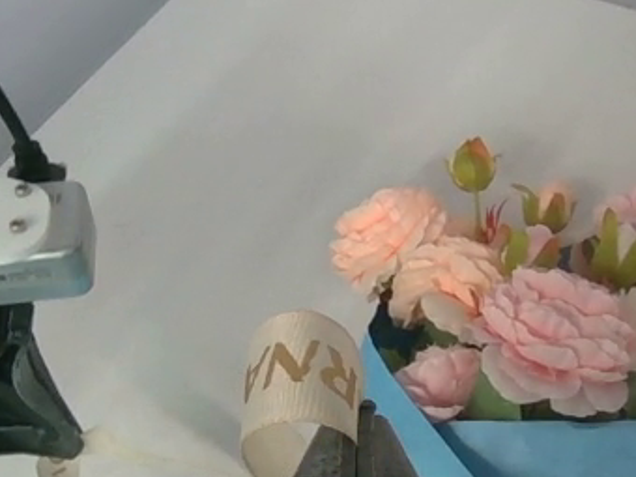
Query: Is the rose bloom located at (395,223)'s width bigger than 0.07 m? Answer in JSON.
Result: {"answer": false}
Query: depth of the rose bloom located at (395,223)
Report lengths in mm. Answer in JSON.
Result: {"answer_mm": 440}
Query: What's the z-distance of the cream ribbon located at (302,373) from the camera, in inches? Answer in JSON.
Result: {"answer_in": 5.4}
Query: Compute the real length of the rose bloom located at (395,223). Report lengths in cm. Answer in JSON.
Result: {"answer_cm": 6.7}
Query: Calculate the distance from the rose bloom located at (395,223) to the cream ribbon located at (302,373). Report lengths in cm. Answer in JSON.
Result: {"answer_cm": 31.1}
